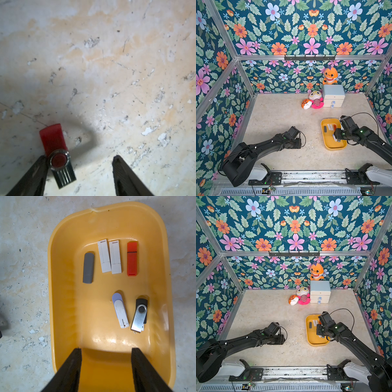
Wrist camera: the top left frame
the red swivel usb flash drive seen at <56, 149> lateral offset from jaws: 2 cm to the left.
